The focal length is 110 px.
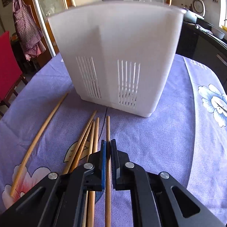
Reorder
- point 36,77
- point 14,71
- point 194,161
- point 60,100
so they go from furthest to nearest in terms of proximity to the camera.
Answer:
point 14,71, point 36,77, point 60,100, point 194,161

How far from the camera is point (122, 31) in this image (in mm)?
76

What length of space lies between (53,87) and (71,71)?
11.9 cm

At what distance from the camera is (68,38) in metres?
0.096

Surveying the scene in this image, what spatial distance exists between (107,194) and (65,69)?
0.297 m

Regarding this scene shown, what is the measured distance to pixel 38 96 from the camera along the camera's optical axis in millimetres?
221

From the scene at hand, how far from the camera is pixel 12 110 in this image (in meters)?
0.205

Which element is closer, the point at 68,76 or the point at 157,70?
the point at 157,70

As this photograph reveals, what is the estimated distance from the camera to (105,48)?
97 millimetres

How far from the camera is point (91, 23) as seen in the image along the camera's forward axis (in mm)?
76

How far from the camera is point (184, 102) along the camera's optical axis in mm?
189

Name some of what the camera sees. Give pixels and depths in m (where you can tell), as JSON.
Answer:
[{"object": "red chair", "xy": [1, 69]}, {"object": "lone chopstick", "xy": [37, 136], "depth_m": 0.162}]

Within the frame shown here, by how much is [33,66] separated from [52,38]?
1147mm

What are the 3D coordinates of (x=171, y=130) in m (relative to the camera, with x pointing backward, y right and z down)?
(-0.160, 0.092, 0.027)

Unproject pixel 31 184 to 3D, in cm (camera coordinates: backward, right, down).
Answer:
(-11.6, -12.9, 11.2)

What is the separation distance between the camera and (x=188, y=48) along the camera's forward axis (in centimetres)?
68.3

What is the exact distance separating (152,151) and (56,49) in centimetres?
133.4

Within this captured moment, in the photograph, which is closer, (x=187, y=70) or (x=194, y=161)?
(x=194, y=161)
